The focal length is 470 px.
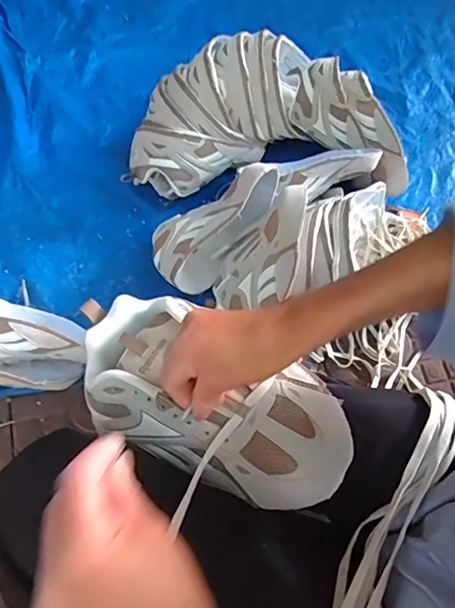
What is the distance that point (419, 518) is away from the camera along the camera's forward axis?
359 millimetres

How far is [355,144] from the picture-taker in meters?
0.826

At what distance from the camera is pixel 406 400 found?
16.58 inches

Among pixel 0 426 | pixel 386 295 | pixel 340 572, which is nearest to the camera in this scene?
pixel 386 295

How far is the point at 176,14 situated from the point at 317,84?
0.476 meters

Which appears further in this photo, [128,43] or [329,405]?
[128,43]

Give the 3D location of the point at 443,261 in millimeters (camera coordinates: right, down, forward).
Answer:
(138, -27, 297)

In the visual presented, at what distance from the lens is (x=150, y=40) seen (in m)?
1.036

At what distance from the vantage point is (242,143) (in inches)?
32.31

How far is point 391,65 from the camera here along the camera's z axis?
1.017 meters

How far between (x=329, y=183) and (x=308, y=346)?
0.522 m

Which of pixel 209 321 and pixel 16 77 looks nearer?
pixel 209 321

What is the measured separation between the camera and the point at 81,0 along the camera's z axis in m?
1.059

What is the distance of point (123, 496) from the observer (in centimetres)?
23.7

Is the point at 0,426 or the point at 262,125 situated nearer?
the point at 0,426

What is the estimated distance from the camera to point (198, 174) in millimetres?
800

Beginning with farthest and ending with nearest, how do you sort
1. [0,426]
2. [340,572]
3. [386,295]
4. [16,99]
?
[16,99] > [0,426] > [340,572] > [386,295]

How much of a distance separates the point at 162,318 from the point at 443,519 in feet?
0.887

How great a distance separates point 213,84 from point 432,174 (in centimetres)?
46.4

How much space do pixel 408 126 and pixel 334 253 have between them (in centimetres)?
44.7

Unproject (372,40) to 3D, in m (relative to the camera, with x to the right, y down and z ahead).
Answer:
(0.311, -0.562, 1.023)

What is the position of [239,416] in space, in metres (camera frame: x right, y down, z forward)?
(0.010, 0.091, 0.377)

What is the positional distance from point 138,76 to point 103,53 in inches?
3.31
